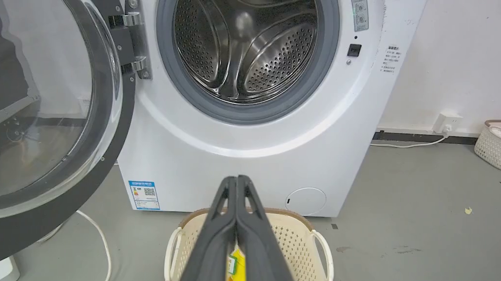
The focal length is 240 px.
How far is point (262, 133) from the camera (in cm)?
56.2
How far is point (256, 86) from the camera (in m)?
0.548
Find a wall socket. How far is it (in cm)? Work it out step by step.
Pixel: (447, 120)
Endpoints: (442, 133), (452, 112)
Size in the image = sqrt((452 - 442)**2 + (133 - 112)**2) = 23 px
True size ~ 10.4 cm
Depth = focal length * true size / size in the image = 240 * 10.4 / 23 = 108.5 cm
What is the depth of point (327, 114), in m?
0.529
